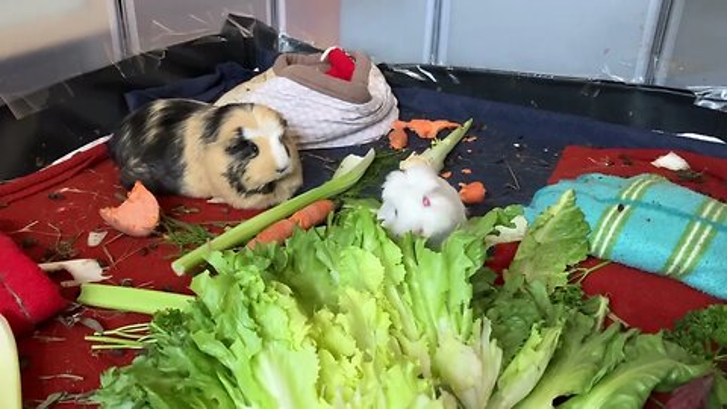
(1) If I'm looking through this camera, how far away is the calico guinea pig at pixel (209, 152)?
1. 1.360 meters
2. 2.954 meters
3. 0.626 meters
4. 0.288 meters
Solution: 1. 1.360 meters
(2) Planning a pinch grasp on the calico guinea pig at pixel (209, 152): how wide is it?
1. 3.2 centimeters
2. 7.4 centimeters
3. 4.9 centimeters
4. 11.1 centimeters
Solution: 4. 11.1 centimeters
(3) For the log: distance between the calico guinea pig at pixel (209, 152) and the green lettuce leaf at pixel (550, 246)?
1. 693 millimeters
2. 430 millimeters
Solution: 2. 430 millimeters
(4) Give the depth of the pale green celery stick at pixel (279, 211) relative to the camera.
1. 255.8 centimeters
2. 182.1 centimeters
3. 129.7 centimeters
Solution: 3. 129.7 centimeters
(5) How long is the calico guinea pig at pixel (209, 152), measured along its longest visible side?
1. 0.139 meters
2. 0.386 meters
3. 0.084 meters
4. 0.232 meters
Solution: 4. 0.232 meters
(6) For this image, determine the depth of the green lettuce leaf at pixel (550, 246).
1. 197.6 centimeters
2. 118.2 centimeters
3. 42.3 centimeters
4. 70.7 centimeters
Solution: 2. 118.2 centimeters
